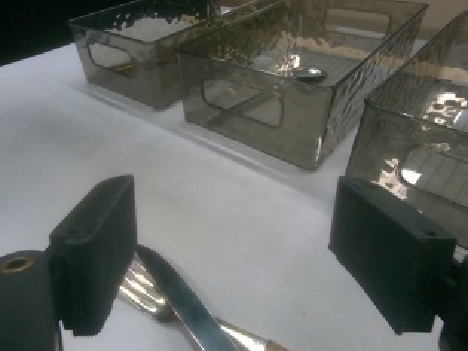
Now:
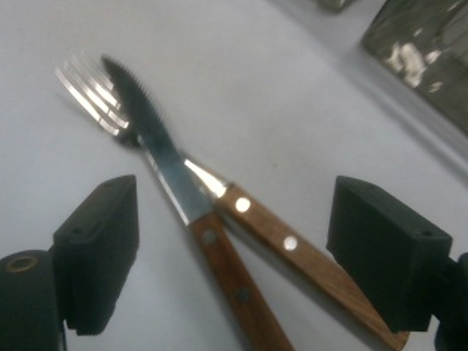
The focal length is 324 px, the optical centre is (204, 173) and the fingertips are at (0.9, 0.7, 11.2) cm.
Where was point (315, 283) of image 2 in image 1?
out of view
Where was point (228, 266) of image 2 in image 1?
out of view
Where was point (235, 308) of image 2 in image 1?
out of view
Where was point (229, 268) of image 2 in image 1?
out of view
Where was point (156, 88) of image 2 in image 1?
[182, 261]
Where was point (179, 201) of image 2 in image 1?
out of view
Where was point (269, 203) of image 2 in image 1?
out of view
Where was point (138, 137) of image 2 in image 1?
[174, 310]
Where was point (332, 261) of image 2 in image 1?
out of view
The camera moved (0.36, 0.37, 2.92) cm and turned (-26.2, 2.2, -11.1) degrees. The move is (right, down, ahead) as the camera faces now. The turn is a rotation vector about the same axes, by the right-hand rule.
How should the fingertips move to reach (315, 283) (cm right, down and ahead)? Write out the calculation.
Match in image 1: out of view, so can't triangulate
Estimated depth: about 13.9 cm
Right of the camera = (x - centre x) * depth / focal length = (315 - 204) * 13.9 / 324 = 4.8 cm
Down from the camera = (y - centre y) * depth / focal length = (283 - 173) * 13.9 / 324 = 4.7 cm
From the fingertips = (right, down, depth) - fingertips = (4.8, 4.7, 13.9) - (0.9, 0.7, 11.2) = (3.9, 4.0, 2.7) cm
If I closed now, would that point be between the fingertips? no
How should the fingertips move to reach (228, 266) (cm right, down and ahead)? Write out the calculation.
Match in image 1: out of view, so can't triangulate
Estimated depth: about 14.0 cm
Right of the camera = (x - centre x) * depth / focal length = (228 - 204) * 14.0 / 324 = 1.0 cm
Down from the camera = (y - centre y) * depth / focal length = (266 - 173) * 14.0 / 324 = 4.0 cm
From the fingertips = (right, down, depth) - fingertips = (1.0, 4.0, 14.0) - (0.9, 0.7, 11.2) = (0.1, 3.3, 2.8) cm
If I closed now, would that point be between the fingertips? no
